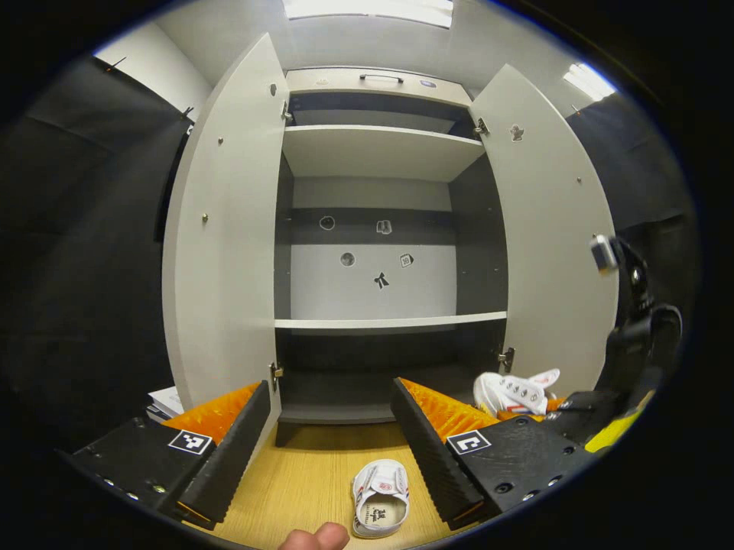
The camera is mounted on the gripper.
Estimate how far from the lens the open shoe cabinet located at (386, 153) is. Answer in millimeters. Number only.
539
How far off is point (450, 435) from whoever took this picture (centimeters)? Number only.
8.0
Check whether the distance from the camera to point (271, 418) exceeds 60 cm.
No.
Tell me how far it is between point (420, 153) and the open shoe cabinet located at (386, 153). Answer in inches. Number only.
3.3
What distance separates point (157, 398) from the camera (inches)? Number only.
13.1
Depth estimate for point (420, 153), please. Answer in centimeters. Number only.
53.2
